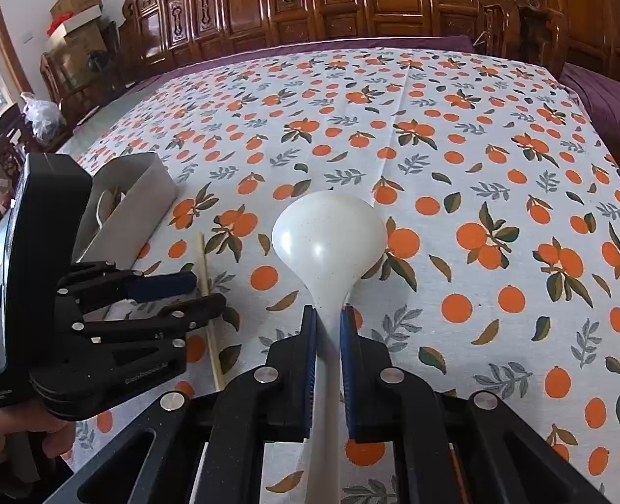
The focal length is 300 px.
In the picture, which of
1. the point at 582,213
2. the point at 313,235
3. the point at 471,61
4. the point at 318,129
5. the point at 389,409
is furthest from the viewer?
the point at 471,61

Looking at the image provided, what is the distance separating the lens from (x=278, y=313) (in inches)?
8.05

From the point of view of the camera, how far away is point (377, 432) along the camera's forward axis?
0.219ft

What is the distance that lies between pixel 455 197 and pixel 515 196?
59 mm

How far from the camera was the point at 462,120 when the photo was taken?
11.97 inches

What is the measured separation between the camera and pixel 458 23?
0.81m

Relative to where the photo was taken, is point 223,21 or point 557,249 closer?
point 557,249

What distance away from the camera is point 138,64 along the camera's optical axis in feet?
4.83

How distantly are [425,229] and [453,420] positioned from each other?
0.18 meters

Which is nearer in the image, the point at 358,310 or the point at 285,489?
the point at 285,489

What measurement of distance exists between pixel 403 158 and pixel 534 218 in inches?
5.47

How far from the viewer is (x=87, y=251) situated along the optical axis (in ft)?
0.70

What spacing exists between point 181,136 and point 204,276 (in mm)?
302

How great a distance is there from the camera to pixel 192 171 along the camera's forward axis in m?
0.35

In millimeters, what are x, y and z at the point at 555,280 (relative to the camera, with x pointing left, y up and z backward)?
(-177, -23, -166)

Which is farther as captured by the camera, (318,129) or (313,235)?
(318,129)

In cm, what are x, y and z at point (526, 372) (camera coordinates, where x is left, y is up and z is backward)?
(-13.0, -7.5, -13.8)

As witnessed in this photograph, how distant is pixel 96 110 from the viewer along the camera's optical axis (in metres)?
1.30

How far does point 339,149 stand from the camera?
0.31 metres

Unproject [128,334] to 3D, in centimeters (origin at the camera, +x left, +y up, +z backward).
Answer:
(9.5, -4.4, -13.4)

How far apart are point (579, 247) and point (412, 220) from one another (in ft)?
0.49

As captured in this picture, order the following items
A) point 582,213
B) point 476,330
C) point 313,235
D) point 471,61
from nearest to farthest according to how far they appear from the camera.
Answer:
point 313,235 → point 476,330 → point 582,213 → point 471,61

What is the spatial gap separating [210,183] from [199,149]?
0.316 ft
